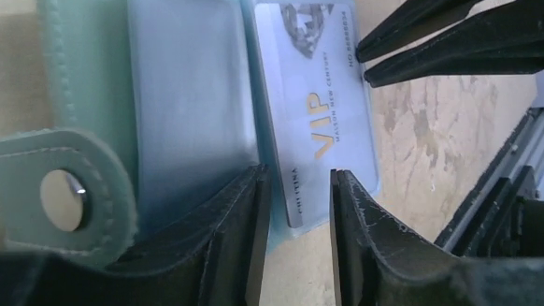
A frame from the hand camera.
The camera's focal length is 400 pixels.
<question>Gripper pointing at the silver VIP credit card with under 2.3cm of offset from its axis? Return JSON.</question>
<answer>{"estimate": true}</answer>
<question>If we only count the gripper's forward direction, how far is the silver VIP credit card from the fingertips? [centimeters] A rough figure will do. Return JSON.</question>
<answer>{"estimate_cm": 3}</answer>
